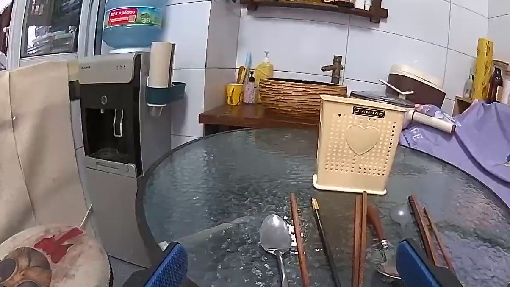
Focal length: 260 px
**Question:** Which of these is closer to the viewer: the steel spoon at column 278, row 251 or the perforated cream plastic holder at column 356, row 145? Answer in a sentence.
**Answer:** Of the steel spoon at column 278, row 251 and the perforated cream plastic holder at column 356, row 145, the camera is closer to the steel spoon.

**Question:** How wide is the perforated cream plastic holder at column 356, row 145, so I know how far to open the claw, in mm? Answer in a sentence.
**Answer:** The physical width of the perforated cream plastic holder at column 356, row 145 comes out to 133 millimetres.

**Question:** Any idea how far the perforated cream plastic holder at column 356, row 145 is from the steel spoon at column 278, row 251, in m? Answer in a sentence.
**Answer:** The straight-line distance between the perforated cream plastic holder at column 356, row 145 and the steel spoon at column 278, row 251 is 0.222 metres.

